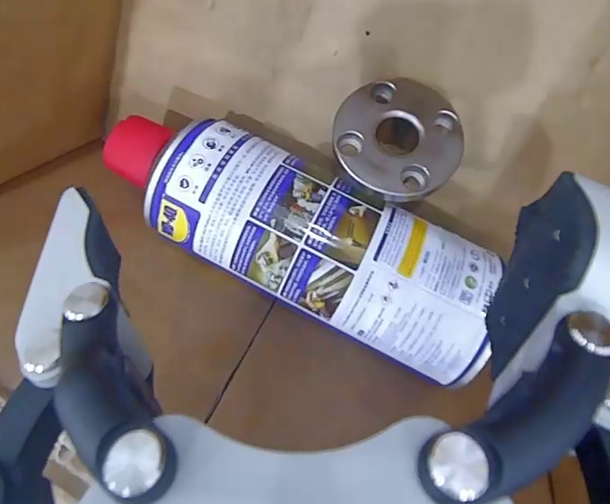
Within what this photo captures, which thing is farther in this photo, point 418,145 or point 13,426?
point 418,145

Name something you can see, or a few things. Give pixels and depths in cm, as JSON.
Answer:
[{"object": "blue-and-white spray can", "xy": [318, 251], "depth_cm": 17.8}, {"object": "round metal flange", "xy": [398, 137], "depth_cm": 18.1}]

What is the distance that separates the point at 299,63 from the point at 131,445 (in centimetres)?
17.7

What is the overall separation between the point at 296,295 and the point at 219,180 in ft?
0.192

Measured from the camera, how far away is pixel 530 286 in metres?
0.090

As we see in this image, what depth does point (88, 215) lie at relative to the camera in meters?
0.103

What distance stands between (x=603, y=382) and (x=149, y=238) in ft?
0.647

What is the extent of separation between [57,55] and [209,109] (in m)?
0.075

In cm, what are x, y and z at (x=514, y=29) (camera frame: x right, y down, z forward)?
(8.6, -9.0, 15.9)

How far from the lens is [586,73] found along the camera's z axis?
0.160m

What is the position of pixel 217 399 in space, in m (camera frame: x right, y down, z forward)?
(-0.034, 0.055, 0.174)

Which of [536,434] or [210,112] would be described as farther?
[210,112]

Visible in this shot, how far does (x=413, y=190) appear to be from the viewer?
0.177m

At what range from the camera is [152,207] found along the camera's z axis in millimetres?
190

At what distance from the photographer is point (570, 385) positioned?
0.069 metres

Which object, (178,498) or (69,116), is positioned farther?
(69,116)

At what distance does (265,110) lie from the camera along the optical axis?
215 mm

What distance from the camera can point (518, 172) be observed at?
0.629 ft
